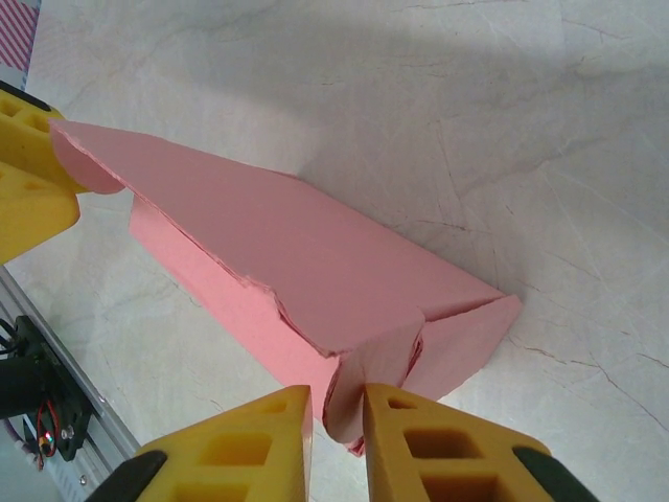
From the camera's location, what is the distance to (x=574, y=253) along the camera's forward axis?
0.18 m

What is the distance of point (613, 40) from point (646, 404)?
149 mm

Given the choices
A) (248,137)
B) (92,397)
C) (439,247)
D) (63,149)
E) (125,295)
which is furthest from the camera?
(92,397)

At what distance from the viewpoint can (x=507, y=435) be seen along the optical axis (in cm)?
6.6

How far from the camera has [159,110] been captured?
1.194 feet

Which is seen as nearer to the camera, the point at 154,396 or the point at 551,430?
the point at 551,430

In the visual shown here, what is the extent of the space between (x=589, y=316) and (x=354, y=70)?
181mm

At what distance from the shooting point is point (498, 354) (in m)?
0.19

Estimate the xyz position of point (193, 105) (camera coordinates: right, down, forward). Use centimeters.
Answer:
(-11.1, -12.1, 33.5)

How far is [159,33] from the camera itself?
1.209 feet

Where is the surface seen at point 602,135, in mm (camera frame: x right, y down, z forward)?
(115, -49, 172)

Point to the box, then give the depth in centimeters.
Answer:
(315,263), 11.2 centimeters

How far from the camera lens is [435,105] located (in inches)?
8.49

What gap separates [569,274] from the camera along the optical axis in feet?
0.58

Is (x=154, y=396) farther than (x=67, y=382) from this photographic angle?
No

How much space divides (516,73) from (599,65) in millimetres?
33

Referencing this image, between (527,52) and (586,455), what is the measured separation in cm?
18.0

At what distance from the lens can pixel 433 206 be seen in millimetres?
214
